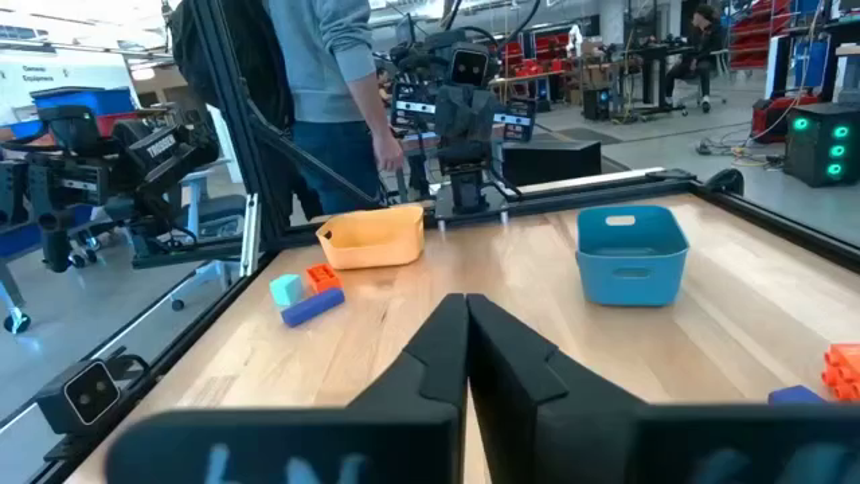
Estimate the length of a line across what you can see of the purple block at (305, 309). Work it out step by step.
True span ≈ 7.6 cm
Edges: (283, 321), (341, 292)
Span in pixels = sqrt((341 - 283)^2 + (321 - 292)^2) = 65 px
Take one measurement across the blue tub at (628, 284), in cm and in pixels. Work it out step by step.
True span ≈ 9.7 cm
Edges: (577, 256), (685, 256)
Span in pixels = 685 - 577 = 108 px
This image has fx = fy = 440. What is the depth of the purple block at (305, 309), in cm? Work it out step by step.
Distance = focal length * true span / span in pixels = 440 * 7.6 / 65 = 51.4 cm
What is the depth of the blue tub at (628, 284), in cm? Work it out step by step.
Distance = focal length * true span / span in pixels = 440 * 9.7 / 108 = 39.5 cm
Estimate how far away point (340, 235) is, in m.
0.692
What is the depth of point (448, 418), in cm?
3.6
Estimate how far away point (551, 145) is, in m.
2.703
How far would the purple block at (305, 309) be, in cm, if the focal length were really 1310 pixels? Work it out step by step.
Distance = focal length * true span / span in pixels = 1310 * 7.6 / 65 = 153.2 cm
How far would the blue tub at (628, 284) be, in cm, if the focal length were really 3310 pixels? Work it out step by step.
Distance = focal length * true span / span in pixels = 3310 * 9.7 / 108 = 297.3 cm
